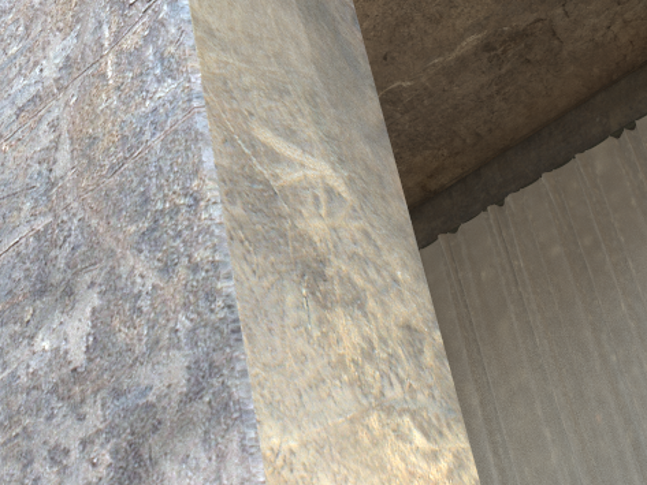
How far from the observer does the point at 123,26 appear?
2.08 m

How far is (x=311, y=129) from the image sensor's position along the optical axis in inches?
84.9

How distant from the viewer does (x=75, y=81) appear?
211 cm

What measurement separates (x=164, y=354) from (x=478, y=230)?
1108 cm

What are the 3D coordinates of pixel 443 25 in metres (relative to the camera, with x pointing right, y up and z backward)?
(1.07, 1.94, -11.56)

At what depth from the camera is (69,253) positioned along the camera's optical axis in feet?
6.27

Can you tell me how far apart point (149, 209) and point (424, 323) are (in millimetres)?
570

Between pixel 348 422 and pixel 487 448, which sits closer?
pixel 348 422

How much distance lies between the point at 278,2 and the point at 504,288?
9962mm

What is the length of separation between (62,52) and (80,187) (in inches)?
13.0

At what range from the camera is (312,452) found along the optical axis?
62.5 inches

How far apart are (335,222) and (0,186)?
0.60 m

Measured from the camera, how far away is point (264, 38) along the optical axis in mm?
2188

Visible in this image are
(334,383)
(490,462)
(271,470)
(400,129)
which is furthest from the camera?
(400,129)

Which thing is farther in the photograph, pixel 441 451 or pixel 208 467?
pixel 441 451

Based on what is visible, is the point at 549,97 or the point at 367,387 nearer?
the point at 367,387

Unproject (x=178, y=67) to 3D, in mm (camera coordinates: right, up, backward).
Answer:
(-228, 270, -1926)

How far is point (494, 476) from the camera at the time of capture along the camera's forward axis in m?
11.2

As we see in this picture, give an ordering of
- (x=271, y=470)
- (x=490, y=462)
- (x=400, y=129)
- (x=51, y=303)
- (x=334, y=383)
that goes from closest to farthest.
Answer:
1. (x=271, y=470)
2. (x=334, y=383)
3. (x=51, y=303)
4. (x=490, y=462)
5. (x=400, y=129)

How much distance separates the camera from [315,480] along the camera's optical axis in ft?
5.11

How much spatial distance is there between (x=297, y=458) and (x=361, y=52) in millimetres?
1233

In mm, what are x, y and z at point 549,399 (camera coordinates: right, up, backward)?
(2067, -1453, -11219)

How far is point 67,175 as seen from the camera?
201 cm
